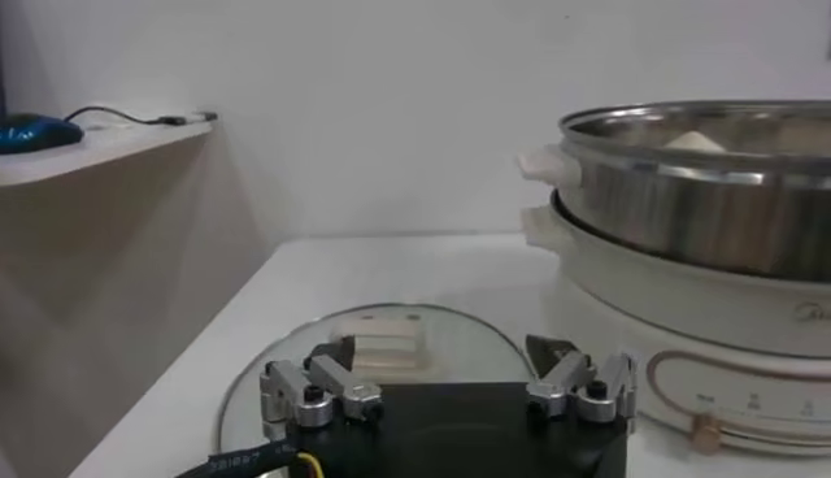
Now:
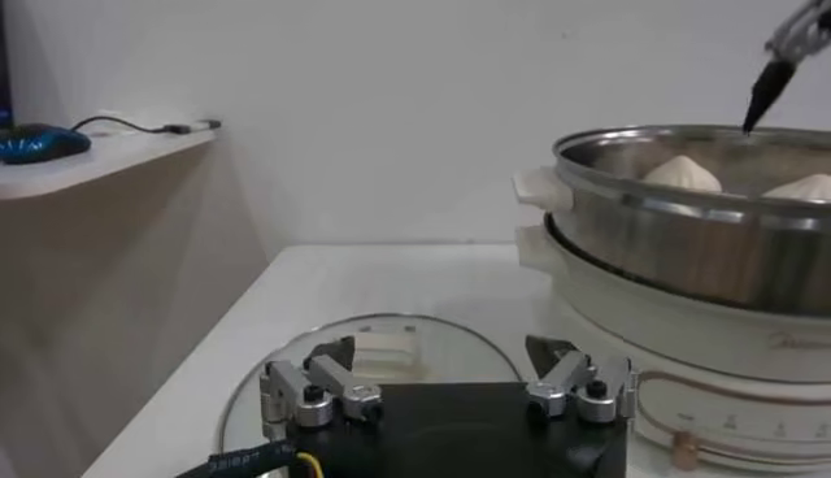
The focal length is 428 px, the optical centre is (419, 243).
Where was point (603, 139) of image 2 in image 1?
[610, 117]
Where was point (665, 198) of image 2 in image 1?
[680, 162]
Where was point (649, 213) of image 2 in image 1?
[663, 180]
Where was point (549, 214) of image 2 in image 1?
[556, 193]
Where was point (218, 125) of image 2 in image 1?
[215, 117]
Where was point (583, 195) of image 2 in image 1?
[592, 168]
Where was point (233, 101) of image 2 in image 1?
[229, 92]
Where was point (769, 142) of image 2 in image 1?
[785, 115]
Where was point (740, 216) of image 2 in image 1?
[761, 177]
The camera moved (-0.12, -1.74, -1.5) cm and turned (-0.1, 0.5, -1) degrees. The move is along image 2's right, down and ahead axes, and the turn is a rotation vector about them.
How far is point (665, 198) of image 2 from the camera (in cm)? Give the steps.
Match in image 1: (680, 162)
Lens distortion: small
Corrected for the turn = (680, 162) rotated by (0.1, -0.5, 1) degrees = (676, 166)
Parallax in y = 166 - 198 = -32 px
Pixels from centre = 166 - 243 = -77 px
Depth = (focal length * move down - pixels from centre * move ahead) / parallax = (428 * (-1.74) - (-77) * (-1.5)) / (-32) = (-744.72 - 115.5) / (-32) = -860.22 / (-32) = 26.9 cm
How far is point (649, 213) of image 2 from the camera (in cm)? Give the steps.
Match in image 1: (663, 180)
Lens distortion: small
Corrected for the turn = (663, 180) rotated by (0.1, -0.5, 1) degrees = (659, 184)
Parallax in y = 184 - 213 = -29 px
Pixels from centre = 184 - 243 = -59 px
Depth = (focal length * move down - pixels from centre * move ahead) / parallax = (428 * (-1.74) - (-59) * (-1.5)) / (-29) = (-744.72 - 88.5) / (-29) = -833.22 / (-29) = 28.7 cm
